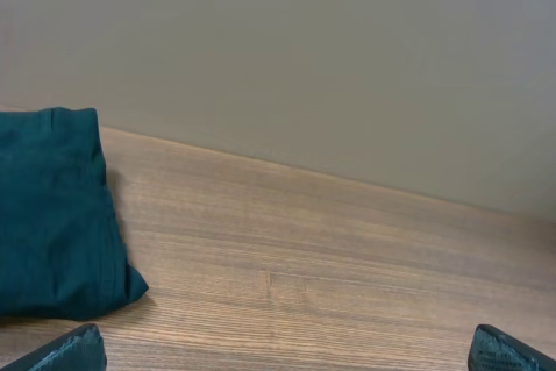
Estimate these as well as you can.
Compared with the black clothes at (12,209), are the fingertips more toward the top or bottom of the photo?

Bottom.

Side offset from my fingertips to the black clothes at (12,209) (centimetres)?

Left: 19.9 centimeters.

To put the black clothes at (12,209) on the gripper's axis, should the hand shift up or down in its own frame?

Down.

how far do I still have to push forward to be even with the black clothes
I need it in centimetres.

Approx. 17.0 centimeters.

